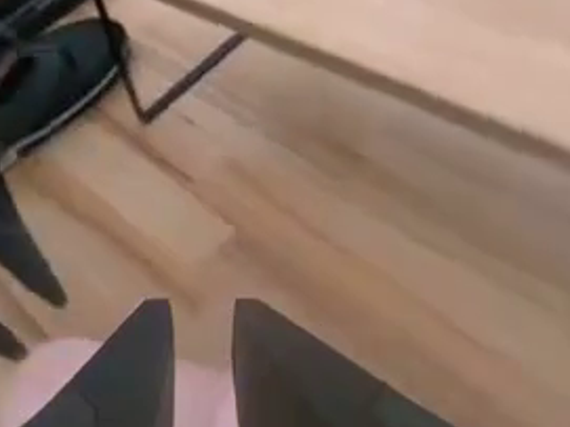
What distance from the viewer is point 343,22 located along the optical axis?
1.111ft

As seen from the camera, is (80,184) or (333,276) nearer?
(333,276)

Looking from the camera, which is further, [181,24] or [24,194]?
[181,24]

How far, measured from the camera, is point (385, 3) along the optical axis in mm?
343

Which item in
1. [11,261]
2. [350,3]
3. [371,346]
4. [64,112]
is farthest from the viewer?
[64,112]

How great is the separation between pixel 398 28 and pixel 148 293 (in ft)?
0.711

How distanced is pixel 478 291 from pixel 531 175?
8.8 cm

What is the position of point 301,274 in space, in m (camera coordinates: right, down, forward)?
(0.008, 0.037, 0.424)

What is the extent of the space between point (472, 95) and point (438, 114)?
0.049 feet

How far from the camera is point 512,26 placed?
1.058 ft

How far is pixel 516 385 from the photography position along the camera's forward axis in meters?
0.371

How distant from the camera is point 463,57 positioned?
316 mm

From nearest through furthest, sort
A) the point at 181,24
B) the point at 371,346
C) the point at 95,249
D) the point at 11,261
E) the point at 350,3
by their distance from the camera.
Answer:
the point at 11,261 < the point at 350,3 < the point at 371,346 < the point at 95,249 < the point at 181,24

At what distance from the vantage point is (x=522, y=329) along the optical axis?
15.30 inches

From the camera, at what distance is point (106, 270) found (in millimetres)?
442

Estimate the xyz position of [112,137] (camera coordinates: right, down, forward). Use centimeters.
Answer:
(-13.3, -5.9, 51.7)

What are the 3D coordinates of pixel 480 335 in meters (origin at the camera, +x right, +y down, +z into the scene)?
(0.100, 0.064, 0.389)

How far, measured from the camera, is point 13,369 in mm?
405

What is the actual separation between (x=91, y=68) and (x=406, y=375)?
1.098 ft

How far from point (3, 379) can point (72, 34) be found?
30.2 cm

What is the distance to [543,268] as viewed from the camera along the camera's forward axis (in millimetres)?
410

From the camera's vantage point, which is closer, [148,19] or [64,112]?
[64,112]

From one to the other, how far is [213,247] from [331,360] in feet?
1.184
